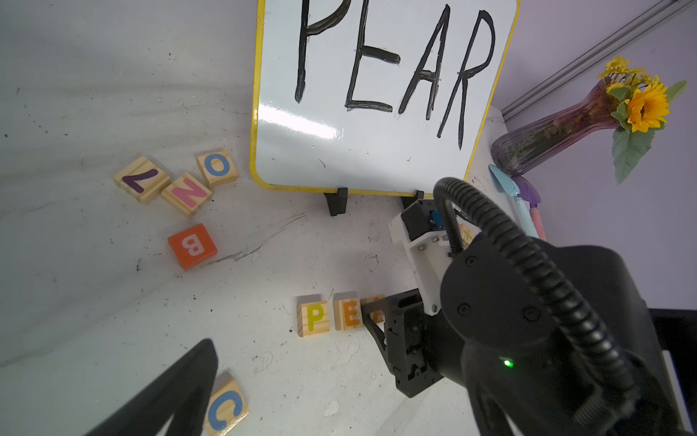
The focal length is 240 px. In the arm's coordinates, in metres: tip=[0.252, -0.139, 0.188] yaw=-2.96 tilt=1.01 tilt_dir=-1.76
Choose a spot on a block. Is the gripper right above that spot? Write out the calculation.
Block: at (141, 179)
Where the gripper would land: (251, 345)
Offset right in the image ~ -0.117 m
Offset up in the image ~ 0.124 m
Image right, in the arm's axes = (cos(yaw), sin(yaw)) = (cos(-2.96), sin(-2.96)) = (-0.984, -0.181)
Image up, in the arm's axes = (-sin(yaw), cos(yaw)) = (0.181, -0.984)
Move = offset right * image right + offset up * image up = -0.117 * (-0.984, -0.181) + 0.124 * (0.181, -0.984) = (0.138, -0.101) m
Target = tip + move = (0.252, -0.139) + (0.138, -0.101) = (0.390, -0.240) m
Distance to move = sqrt(0.138**2 + (-0.101)**2) = 0.171 m
Lined up (within 0.02 m)? 0.171 >= 0.02, so no
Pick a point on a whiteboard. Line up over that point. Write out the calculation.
Whiteboard: at (332, 138)
Where the gripper would land: (251, 345)
Offset right in the image ~ 0.045 m
Offset up in the image ~ 0.200 m
Image right, in the arm's axes = (cos(yaw), sin(yaw)) = (cos(-2.96), sin(-2.96)) = (-0.984, -0.181)
Image up, in the arm's axes = (-sin(yaw), cos(yaw)) = (0.181, -0.984)
Move = offset right * image right + offset up * image up = 0.045 * (-0.984, -0.181) + 0.200 * (0.181, -0.984) = (-0.008, -0.205) m
Target = tip + move = (0.252, -0.139) + (-0.008, -0.205) = (0.244, -0.344) m
Distance to move = sqrt((-0.008)**2 + (-0.205)**2) = 0.205 m
Lined up before the move (within 0.02 m)? 0.205 >= 0.02, so no
